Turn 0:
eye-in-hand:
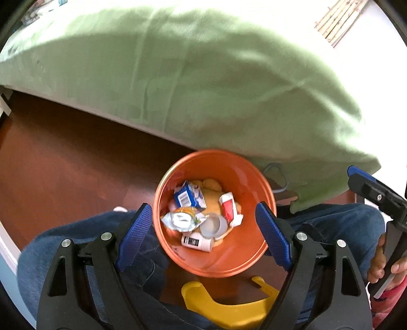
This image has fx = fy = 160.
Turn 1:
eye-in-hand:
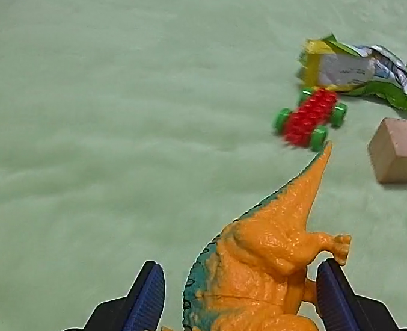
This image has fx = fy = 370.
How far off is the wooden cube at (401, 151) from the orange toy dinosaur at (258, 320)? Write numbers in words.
eighteen centimetres
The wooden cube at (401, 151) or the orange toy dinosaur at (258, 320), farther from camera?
the wooden cube
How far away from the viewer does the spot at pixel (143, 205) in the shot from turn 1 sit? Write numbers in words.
twenty-two centimetres
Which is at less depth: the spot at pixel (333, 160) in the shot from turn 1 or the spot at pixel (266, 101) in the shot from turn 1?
the spot at pixel (333, 160) in the shot from turn 1
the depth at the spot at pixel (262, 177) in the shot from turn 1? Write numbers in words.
twenty-four centimetres
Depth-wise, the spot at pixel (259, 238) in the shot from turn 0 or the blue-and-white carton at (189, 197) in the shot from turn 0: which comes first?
the spot at pixel (259, 238) in the shot from turn 0
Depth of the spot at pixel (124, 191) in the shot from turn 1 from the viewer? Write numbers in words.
twenty-three centimetres
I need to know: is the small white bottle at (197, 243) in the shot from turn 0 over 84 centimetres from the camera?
no
